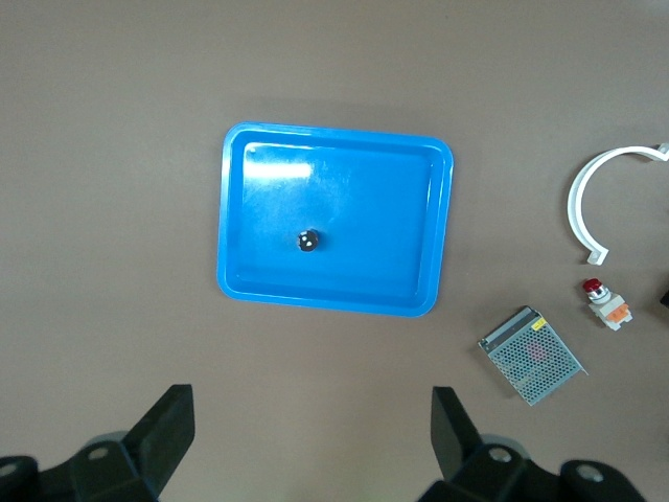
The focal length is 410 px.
What is the position of the white curved clip expressed in the camera frame? Axes: x right, y down, z forward. Answer in inches.
(13.8, -2.5, 23.4)

